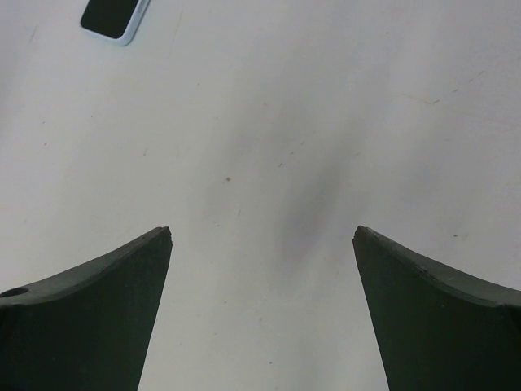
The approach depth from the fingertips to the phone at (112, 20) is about 31.6 centimetres.
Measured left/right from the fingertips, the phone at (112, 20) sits 17.8 centimetres left.
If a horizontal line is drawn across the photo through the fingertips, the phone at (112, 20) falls above it.
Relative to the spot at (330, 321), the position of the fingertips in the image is higher.
